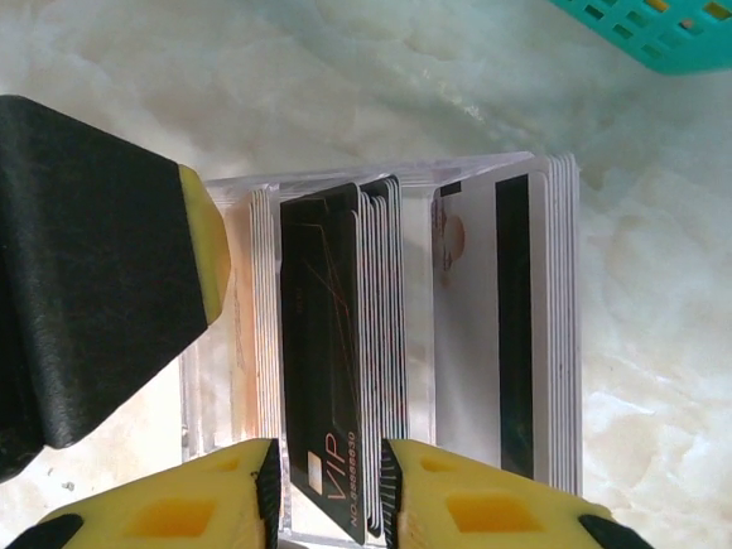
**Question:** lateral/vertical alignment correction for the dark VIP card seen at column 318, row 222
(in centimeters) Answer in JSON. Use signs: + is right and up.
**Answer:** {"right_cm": -0.3, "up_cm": 3.0}

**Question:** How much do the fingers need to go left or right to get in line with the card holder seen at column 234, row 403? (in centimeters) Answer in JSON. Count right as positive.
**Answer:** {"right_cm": -3.7}

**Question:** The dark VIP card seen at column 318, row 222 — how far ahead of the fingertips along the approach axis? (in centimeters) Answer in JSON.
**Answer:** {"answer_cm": 4.9}

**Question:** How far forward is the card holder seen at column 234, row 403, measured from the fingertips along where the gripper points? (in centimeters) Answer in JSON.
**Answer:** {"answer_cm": 8.4}

